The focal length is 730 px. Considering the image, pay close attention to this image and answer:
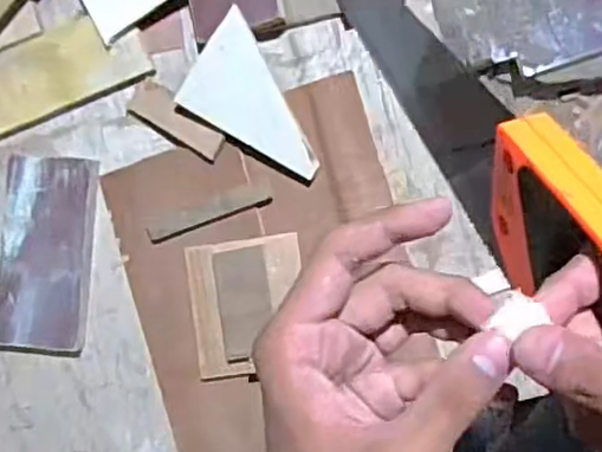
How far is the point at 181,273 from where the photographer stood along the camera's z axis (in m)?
0.75

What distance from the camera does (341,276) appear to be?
0.936 ft

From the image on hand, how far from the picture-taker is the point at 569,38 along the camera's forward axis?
124.8 cm

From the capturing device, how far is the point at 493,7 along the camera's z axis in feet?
4.19

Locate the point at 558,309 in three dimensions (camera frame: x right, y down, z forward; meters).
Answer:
(0.095, 0.030, 0.267)

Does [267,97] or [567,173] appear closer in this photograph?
[567,173]

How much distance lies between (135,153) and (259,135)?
13.7 centimetres

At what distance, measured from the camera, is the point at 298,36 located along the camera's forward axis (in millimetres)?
741

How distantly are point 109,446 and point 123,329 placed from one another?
0.12 m

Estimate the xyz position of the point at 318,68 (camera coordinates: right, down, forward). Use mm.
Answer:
(18, -160, 733)

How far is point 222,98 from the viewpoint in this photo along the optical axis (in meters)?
0.73

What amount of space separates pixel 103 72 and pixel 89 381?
319mm

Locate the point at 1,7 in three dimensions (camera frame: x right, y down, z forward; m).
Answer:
(-0.307, -0.225, 0.757)

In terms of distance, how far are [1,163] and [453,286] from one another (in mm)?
625

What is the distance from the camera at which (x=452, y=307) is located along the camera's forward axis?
0.926 ft

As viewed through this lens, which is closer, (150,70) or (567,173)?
(567,173)

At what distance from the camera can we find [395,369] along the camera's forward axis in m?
0.31

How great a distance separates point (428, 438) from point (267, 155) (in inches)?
19.63

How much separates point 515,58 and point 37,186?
0.87m

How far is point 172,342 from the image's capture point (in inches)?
29.66
